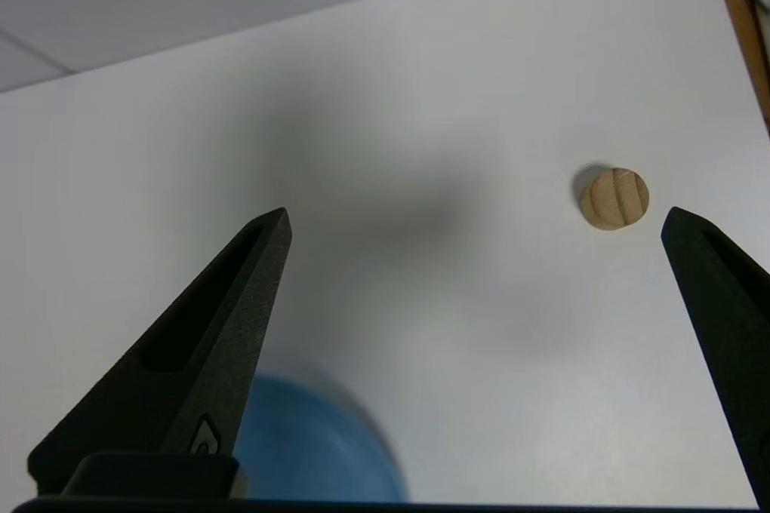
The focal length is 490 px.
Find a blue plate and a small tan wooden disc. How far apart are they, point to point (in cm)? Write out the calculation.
Blue plate: at (309, 455), depth ~ 26.9 cm
Small tan wooden disc: at (614, 198), depth ~ 26.2 cm
Difference across the image ~ 21.7 cm
Depth difference = 26.9 - 26.2 = 0.7 cm
Distance = sqrt(difference across the image**2 + depth difference**2) = sqrt(21.7**2 + 0.7**2) = 21.7 cm
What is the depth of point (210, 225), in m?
0.29
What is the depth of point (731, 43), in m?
0.29
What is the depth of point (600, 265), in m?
0.28
